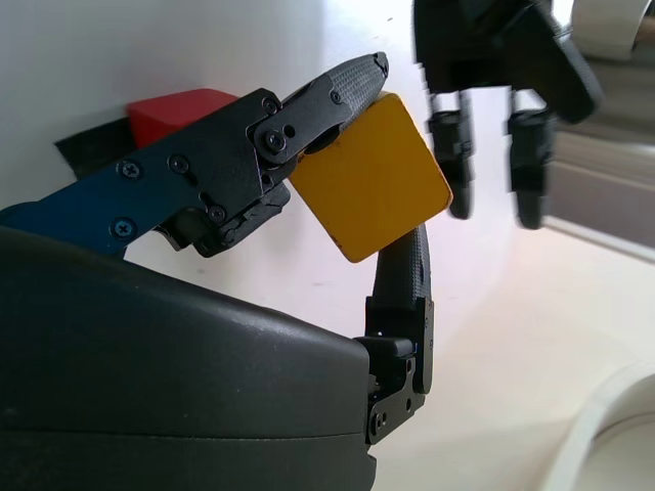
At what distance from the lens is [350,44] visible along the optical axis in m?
0.295

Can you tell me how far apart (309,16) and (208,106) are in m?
0.115

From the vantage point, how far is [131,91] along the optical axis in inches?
7.69

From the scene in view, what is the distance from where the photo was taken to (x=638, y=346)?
935 mm

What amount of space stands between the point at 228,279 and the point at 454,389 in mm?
722

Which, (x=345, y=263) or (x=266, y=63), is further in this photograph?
(x=345, y=263)

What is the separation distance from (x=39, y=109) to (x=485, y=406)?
0.915 metres

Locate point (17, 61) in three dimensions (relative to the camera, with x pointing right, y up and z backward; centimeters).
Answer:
(-12.8, 7.4, -16.0)

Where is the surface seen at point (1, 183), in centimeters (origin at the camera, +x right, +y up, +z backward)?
(-14.3, 2.7, -17.0)

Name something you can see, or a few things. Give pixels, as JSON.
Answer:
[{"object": "yellow block", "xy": [374, 174]}]

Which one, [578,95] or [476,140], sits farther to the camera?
[476,140]

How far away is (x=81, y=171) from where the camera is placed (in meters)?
0.191

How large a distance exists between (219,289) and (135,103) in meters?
0.139

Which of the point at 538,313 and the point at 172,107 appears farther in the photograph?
the point at 538,313

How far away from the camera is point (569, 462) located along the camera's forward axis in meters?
0.729

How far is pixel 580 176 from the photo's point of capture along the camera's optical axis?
1.701 metres

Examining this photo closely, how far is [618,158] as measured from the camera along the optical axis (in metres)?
1.708

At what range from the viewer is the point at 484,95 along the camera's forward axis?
1.631 feet
